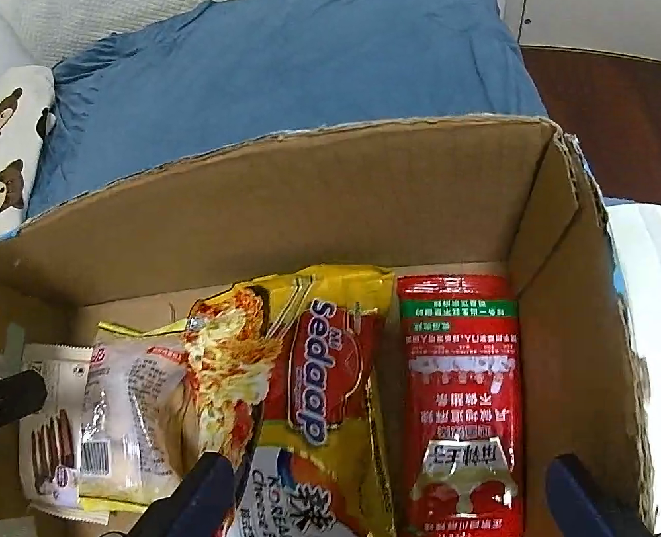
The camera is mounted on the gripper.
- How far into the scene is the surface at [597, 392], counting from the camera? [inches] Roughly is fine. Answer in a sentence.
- The distance from the camera to the surface at [597, 392] is 4 inches.
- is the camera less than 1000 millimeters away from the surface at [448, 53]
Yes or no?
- yes
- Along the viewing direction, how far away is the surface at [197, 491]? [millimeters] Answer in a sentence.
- In camera coordinates, the surface at [197, 491] has a depth of 86 millimeters.
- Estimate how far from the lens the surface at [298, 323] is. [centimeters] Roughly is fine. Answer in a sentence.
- In this image, the depth of the surface at [298, 323] is roughly 20 centimeters.
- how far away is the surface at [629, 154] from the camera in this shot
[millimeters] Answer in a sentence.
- The estimated depth of the surface at [629, 154] from the camera is 1027 millimeters.
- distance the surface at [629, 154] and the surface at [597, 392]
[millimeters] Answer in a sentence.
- The straight-line distance between the surface at [629, 154] and the surface at [597, 392] is 1327 millimeters.
